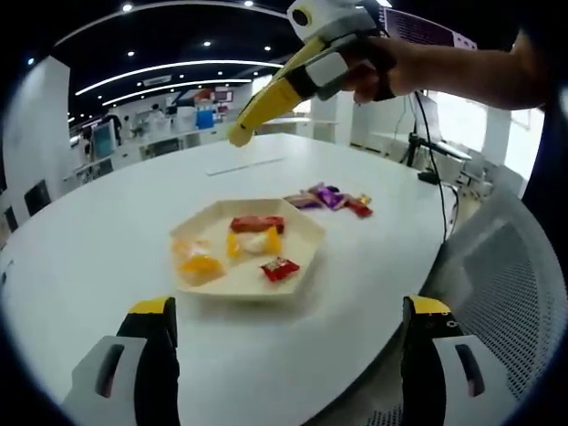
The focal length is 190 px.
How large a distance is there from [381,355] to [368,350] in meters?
0.015

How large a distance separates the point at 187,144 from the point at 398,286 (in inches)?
126.66

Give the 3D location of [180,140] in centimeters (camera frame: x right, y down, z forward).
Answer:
(-179.7, -124.7, 281.4)

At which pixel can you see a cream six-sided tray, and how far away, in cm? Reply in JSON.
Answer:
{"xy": [296, 233], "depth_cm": 29.3}

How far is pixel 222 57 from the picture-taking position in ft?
12.552

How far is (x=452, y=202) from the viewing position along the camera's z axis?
42.5cm

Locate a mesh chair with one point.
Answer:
(501, 295)

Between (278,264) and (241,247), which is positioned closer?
(278,264)

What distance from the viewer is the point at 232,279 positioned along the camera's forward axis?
0.701 feet

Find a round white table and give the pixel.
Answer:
[100,240]

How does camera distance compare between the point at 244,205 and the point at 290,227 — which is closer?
the point at 290,227

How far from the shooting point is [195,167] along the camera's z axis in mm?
635

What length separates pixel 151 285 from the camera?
19.6 centimetres

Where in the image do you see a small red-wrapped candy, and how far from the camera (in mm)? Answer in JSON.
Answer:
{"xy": [280, 268], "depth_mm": 215}

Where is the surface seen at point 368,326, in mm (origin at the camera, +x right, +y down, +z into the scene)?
(88, 118, 162)

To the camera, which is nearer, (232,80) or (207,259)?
(207,259)

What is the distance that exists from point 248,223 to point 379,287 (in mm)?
210

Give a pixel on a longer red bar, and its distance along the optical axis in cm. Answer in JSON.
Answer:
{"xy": [257, 223], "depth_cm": 29.6}

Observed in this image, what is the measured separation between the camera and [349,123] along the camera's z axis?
3921 millimetres

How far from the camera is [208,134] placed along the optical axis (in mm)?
2165

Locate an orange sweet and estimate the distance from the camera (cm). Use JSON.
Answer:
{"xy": [200, 264], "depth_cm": 20.5}

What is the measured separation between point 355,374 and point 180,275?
0.204m

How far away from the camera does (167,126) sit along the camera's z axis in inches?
72.87
